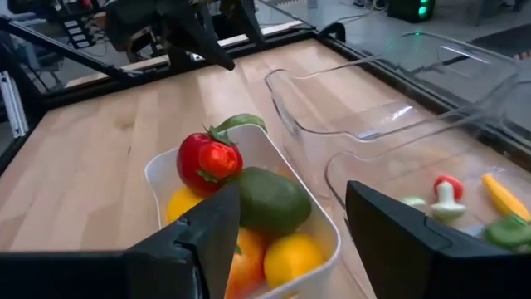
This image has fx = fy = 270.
**Question:** In the approach direction, what's the distance between the fingertips and the yellow corn cob?
**Answer:** about 5.1 inches

**Question:** Figure out the distance from the fingertips to the red-capped mushroom.
**Answer:** about 10.3 inches

**Question:** Left/right offset of the yellow corn cob with respect to the end effector?
**Answer:** right 9.0 inches

